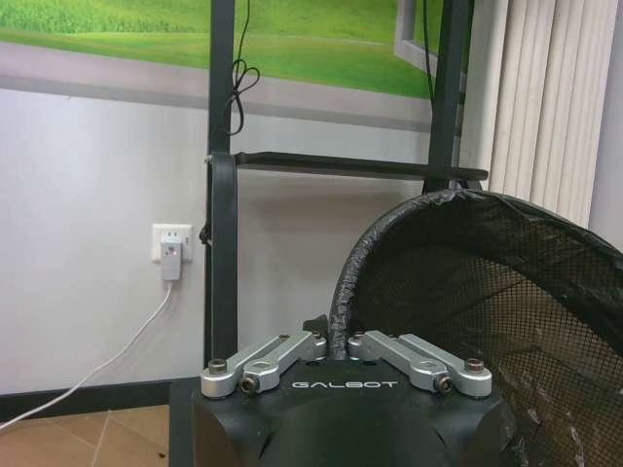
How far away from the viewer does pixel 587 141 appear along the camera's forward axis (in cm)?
98.1

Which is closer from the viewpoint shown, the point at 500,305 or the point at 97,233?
the point at 500,305

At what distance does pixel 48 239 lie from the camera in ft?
2.596

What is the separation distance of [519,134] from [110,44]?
92.9 centimetres

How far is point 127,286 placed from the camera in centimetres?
85.1

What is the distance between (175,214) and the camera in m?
0.858

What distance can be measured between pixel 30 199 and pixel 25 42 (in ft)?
0.988

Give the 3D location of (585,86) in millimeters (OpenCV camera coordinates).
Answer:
(684, -385, 952)

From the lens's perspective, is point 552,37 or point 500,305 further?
point 552,37

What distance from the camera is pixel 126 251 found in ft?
2.751

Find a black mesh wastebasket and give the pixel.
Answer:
(467, 282)

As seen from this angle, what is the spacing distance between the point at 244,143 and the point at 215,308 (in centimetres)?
42.3

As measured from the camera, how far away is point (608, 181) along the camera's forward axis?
100.6 cm

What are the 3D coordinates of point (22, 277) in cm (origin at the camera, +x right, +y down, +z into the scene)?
(-60.1, 8.0, 78.8)

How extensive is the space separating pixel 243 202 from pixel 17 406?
2.130ft

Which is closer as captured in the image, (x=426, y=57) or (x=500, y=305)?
(x=500, y=305)

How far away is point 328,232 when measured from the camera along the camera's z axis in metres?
0.970

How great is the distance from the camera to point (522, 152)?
927 millimetres
